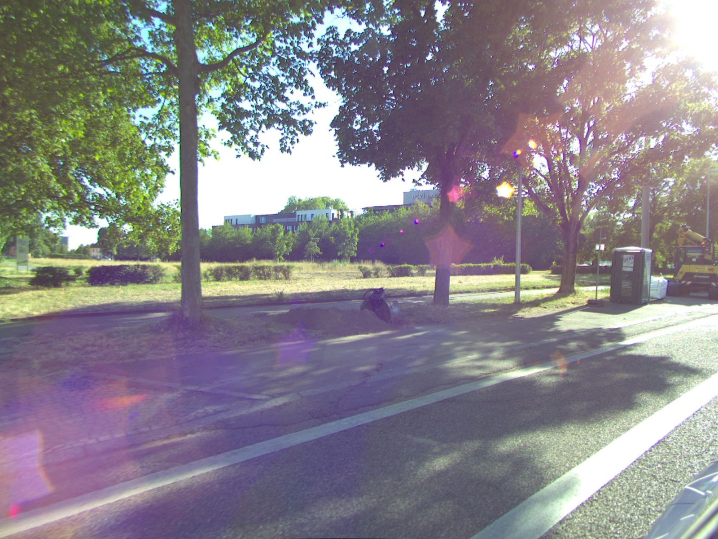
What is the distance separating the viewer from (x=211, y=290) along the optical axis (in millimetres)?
14562

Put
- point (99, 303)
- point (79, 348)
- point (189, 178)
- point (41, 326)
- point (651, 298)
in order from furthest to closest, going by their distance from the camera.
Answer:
point (651, 298) → point (99, 303) → point (41, 326) → point (189, 178) → point (79, 348)

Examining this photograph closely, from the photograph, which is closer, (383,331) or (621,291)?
(383,331)

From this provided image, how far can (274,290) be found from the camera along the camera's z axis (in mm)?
15461

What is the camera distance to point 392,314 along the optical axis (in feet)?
34.6

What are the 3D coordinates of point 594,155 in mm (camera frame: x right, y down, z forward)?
(9406, -4394, 18216)

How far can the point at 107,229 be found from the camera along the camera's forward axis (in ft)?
67.3

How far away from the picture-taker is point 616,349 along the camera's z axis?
8669mm

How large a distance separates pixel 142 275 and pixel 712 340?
1789 centimetres

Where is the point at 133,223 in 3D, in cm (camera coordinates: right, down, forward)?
(-907, -179, 1751)

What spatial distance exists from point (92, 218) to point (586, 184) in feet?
73.6

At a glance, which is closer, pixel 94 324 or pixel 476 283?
pixel 94 324

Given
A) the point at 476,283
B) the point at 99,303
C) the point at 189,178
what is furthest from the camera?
the point at 476,283

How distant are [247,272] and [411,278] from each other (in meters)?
9.16

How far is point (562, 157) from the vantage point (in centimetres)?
1942

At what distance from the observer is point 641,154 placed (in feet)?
64.7

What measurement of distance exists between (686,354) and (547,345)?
224cm

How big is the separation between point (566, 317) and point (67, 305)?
1328 centimetres

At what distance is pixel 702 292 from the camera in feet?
83.9

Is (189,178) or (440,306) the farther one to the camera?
(440,306)

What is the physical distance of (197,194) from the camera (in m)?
8.07

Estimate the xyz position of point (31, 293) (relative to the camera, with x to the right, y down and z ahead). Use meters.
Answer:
(-9.09, 0.66, 11.99)

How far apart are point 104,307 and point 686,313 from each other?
58.7 ft
